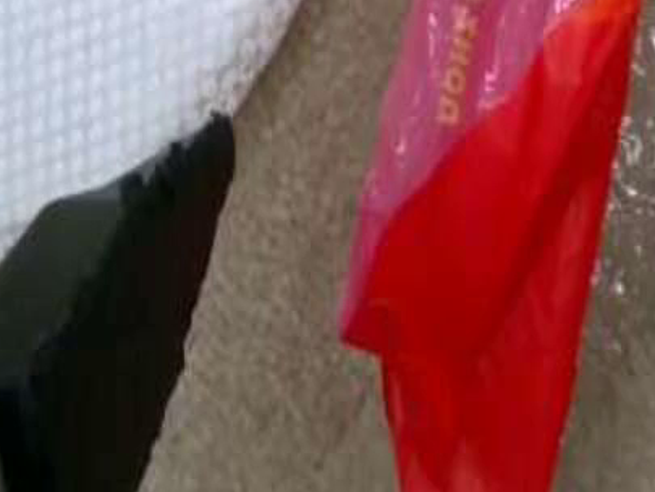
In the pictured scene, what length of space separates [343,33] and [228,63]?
0.087 feet

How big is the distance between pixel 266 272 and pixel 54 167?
1.91 inches

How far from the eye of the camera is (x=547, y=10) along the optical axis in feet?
0.47

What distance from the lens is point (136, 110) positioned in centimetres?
18.1

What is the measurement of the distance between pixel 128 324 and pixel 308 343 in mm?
86

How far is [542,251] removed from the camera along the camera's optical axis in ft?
0.48

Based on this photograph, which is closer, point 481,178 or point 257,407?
point 481,178

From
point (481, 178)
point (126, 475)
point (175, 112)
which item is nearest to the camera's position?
point (126, 475)

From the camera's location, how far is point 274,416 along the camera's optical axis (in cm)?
18.6

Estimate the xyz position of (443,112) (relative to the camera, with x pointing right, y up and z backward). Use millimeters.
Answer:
(23, 19, -151)

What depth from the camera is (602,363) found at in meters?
0.17

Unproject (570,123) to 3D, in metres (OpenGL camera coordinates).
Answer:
(0.045, 0.017, -0.140)

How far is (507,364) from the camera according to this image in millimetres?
150

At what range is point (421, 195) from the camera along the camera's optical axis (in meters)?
0.15

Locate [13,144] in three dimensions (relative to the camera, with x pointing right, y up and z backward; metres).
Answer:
(-0.067, 0.017, -0.185)

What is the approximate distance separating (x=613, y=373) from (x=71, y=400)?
0.13m

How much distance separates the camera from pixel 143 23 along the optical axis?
0.590 feet

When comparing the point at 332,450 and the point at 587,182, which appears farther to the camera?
the point at 332,450

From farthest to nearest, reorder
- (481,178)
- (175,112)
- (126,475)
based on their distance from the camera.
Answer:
(175,112) > (481,178) > (126,475)

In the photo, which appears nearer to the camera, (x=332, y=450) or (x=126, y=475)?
(x=126, y=475)

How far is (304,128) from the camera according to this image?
0.18 meters
